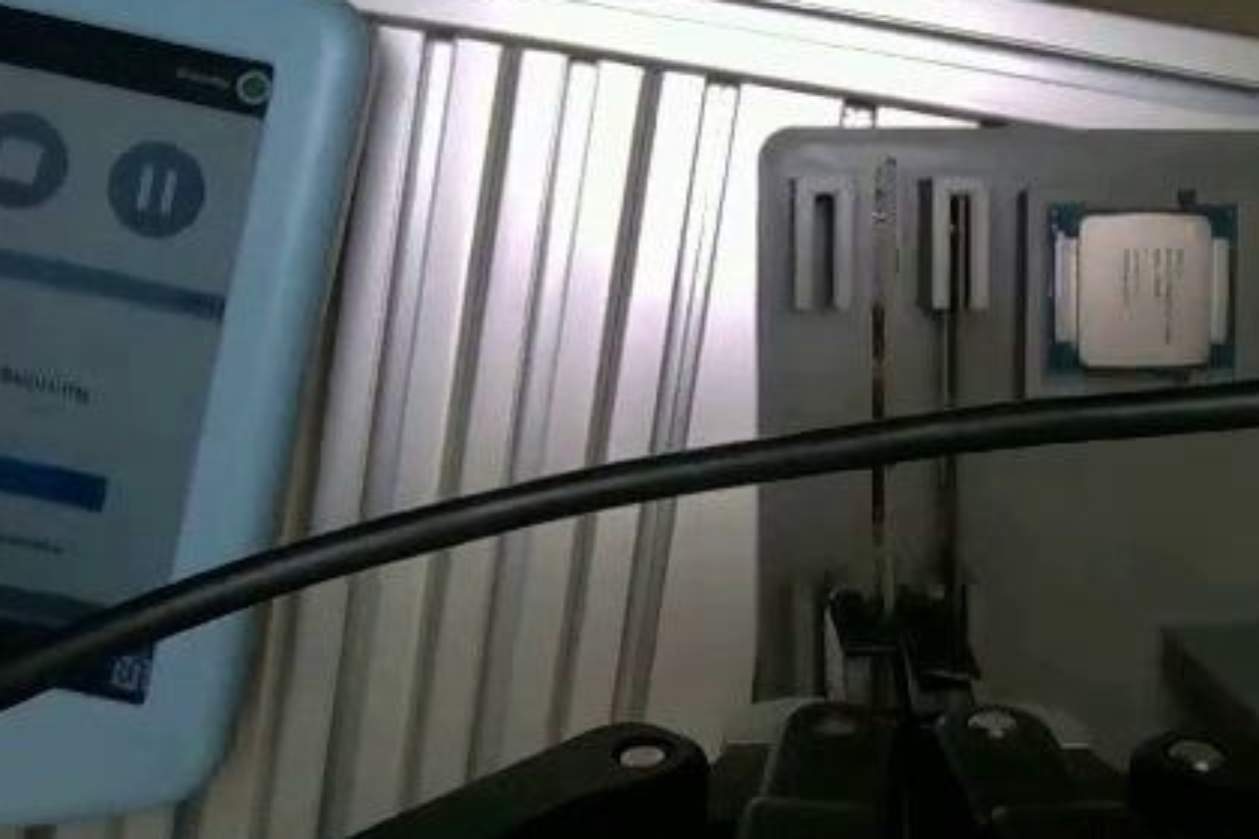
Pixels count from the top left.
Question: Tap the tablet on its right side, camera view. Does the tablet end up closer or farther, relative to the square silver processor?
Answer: farther

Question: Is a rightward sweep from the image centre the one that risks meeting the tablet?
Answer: no

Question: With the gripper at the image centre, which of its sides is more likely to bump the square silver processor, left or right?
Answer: right

